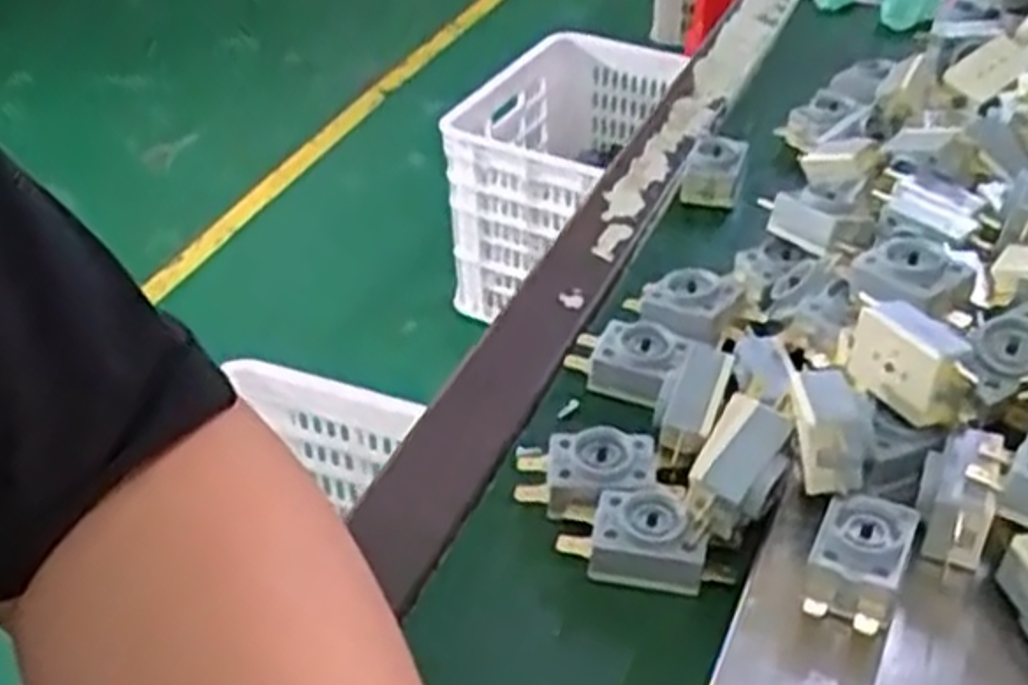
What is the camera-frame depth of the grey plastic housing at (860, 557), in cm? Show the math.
Edges: (892, 502), (855, 630)
Physical size across the line of sight ≈ 3.9 cm
Apparent size = √((892 - 855)² + (630 - 502)²) = 133 px
Focal length ≈ 1170 px
Distance from the camera = focal length · physical size / apparent size = 1170 · 3.9 / 133 = 34.3 cm
